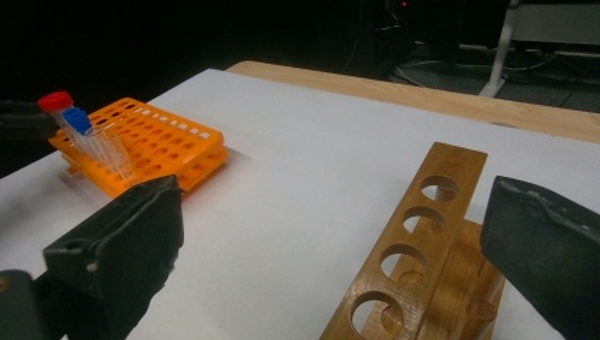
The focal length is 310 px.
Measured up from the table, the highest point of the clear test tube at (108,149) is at twelve centimetres.
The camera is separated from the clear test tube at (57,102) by thirty centimetres.
